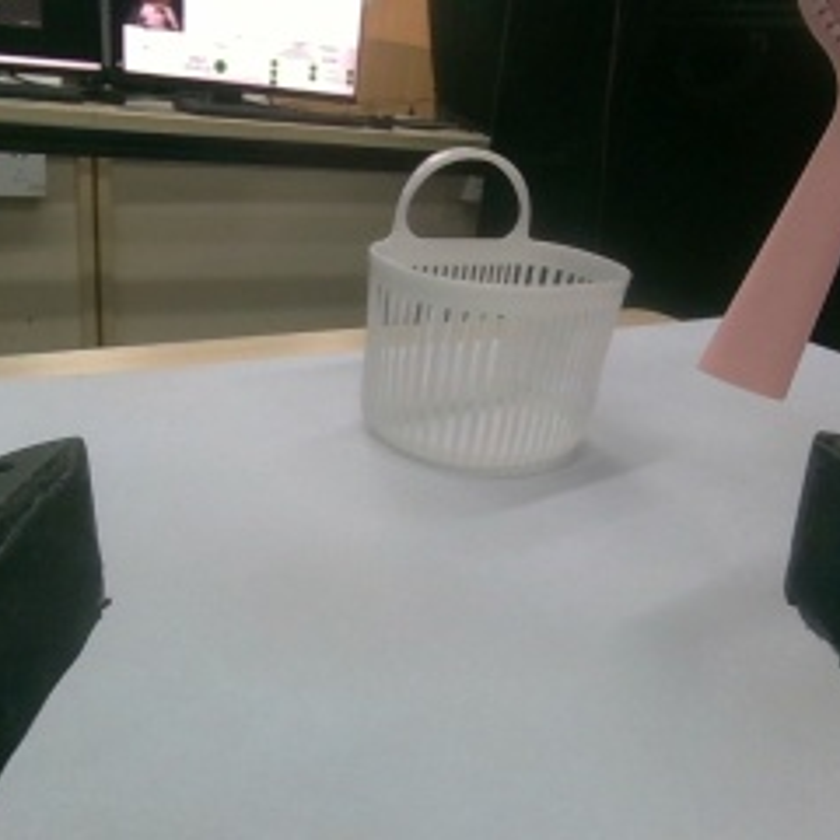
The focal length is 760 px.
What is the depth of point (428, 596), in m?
0.275
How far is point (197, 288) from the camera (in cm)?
161.4
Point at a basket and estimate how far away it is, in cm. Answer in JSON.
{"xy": [495, 309], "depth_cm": 32.7}
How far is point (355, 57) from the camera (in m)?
1.871
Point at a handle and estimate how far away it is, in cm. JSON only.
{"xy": [453, 155], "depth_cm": 37.7}
